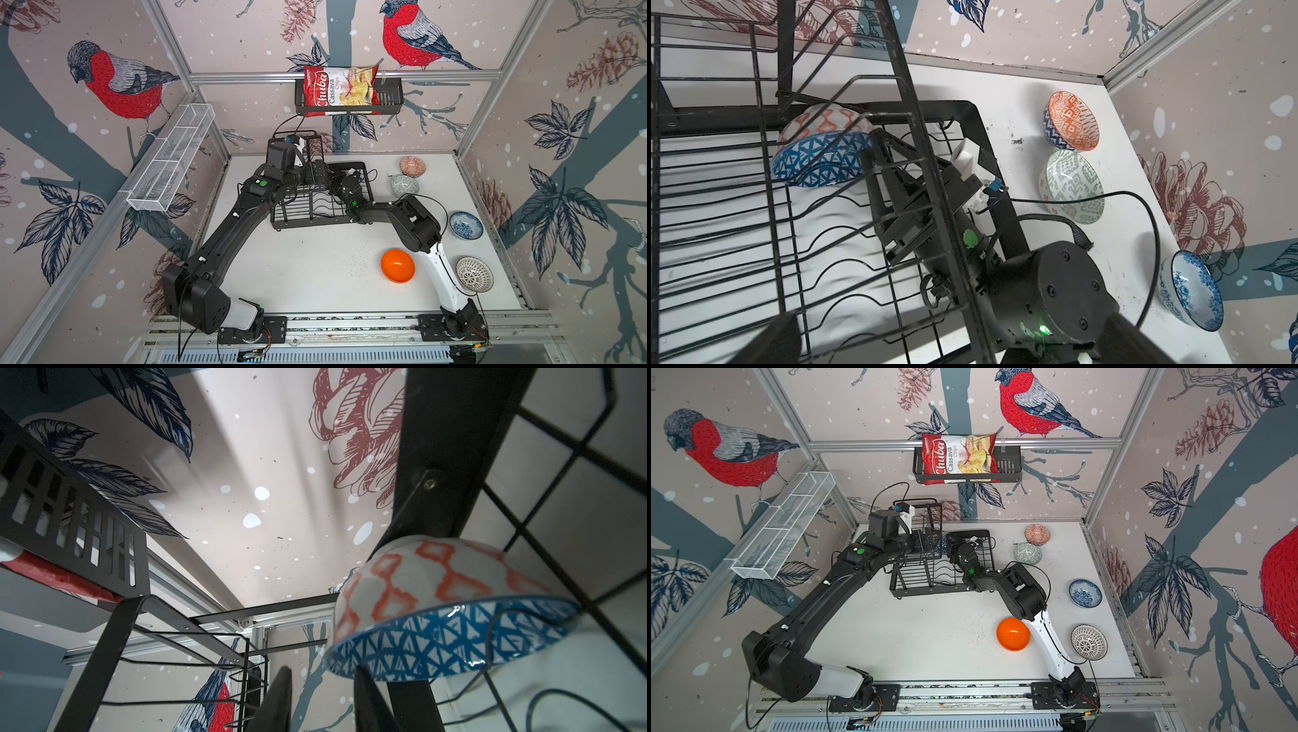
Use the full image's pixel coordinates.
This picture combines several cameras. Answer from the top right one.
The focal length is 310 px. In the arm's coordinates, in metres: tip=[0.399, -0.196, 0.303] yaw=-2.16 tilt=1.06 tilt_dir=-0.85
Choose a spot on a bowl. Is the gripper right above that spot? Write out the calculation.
Bowl: at (820, 164)
Spot straight below the gripper: (831, 341)
Offset right in the image ≈ -0.043 m
Offset up in the image ≈ 0.142 m
Image right, in the arm's axes = (cos(yaw), sin(yaw)) = (cos(-2.16), sin(-2.16)) = (-0.556, -0.831)
Image up, in the arm's axes = (-sin(yaw), cos(yaw)) = (0.831, -0.556)
Move = offset right × image right + offset up × image up = -0.043 × (-0.556, -0.831) + 0.142 × (0.831, -0.556) = (0.142, -0.043) m
Target = tip + move = (0.399, -0.196) + (0.142, -0.043) = (0.541, -0.239) m
Length of the move = √(0.142² + (-0.043)²) = 0.148 m
Lined up (within 0.02 m)? 0.148 ≥ 0.02, so no
